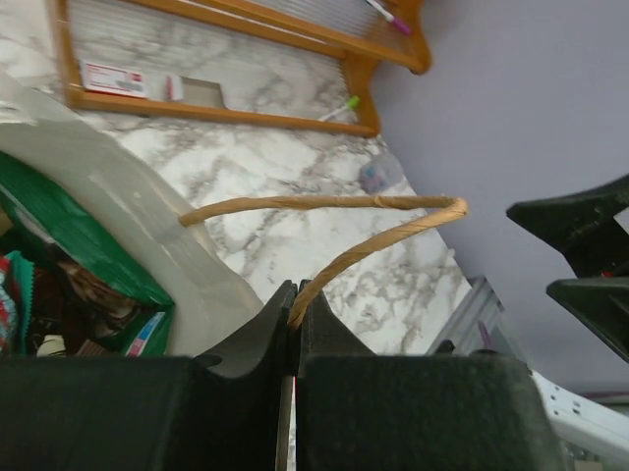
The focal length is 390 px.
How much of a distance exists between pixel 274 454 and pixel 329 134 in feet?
2.103

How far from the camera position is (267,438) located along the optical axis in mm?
62

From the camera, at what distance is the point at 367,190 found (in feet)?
2.208

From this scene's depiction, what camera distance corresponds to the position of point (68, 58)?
0.397 m

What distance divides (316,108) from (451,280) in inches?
16.16

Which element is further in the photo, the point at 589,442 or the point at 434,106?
the point at 434,106

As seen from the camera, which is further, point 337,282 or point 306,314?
point 337,282

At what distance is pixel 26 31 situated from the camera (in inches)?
16.44

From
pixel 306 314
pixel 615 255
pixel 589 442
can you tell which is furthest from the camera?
pixel 589 442

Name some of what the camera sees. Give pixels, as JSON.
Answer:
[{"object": "foil snacks", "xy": [59, 240]}]

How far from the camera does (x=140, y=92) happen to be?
45.0 cm

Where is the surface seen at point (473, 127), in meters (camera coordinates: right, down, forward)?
(0.274, -0.201, 0.677)

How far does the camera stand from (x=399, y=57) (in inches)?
22.85

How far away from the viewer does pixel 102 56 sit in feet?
1.509

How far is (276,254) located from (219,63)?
30.1 centimetres

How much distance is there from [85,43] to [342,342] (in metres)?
0.529

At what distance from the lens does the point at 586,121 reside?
22.36 inches

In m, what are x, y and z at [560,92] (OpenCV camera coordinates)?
(0.366, -0.224, 0.575)
